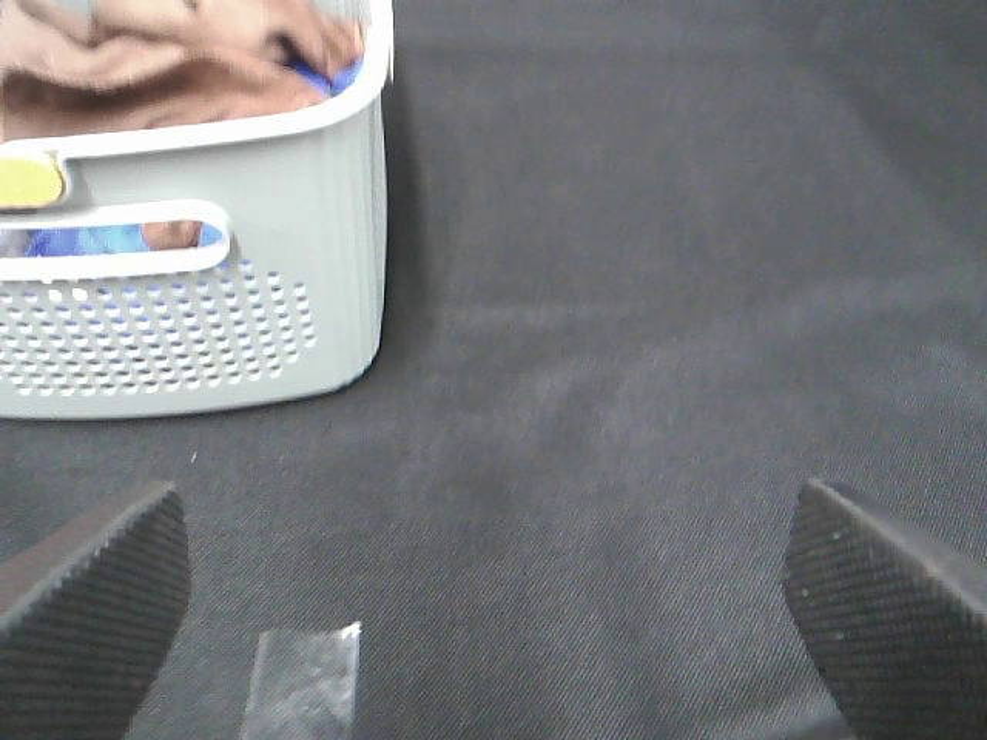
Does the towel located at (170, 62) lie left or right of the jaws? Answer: Looks like left.
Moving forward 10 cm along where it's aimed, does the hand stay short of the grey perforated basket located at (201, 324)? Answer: Yes
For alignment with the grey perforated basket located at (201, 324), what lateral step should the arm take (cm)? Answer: Approximately 13.2 cm to the left.
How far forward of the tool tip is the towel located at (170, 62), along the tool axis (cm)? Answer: It's 36.8 cm.
